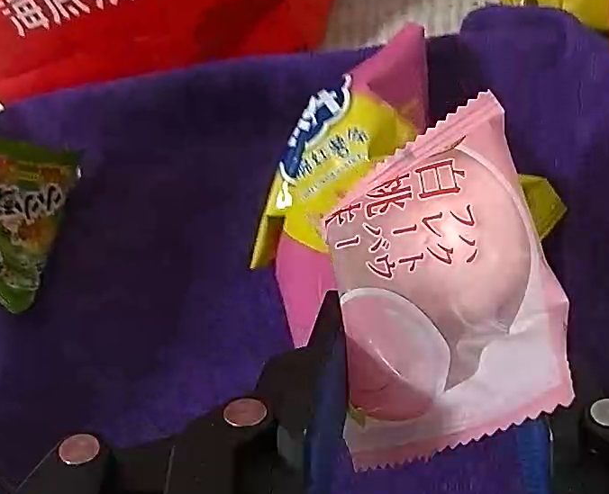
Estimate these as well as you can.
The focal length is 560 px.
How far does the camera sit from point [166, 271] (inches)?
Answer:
9.4
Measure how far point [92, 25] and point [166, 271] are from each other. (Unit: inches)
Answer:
5.2
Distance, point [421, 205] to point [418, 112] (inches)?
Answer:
3.1
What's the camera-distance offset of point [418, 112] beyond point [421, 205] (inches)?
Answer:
2.7
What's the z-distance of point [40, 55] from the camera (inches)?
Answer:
11.2
